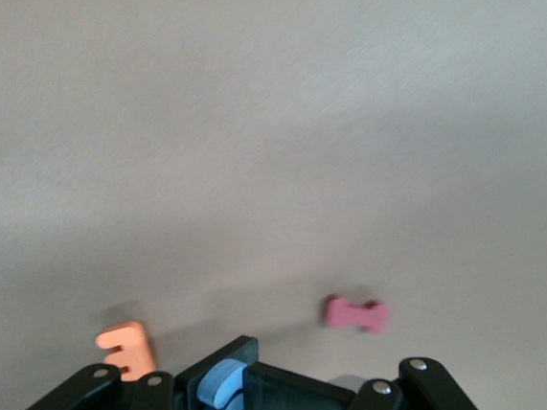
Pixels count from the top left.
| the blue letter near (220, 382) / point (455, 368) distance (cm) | 16 |
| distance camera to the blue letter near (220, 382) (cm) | 12 |
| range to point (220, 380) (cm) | 12 |
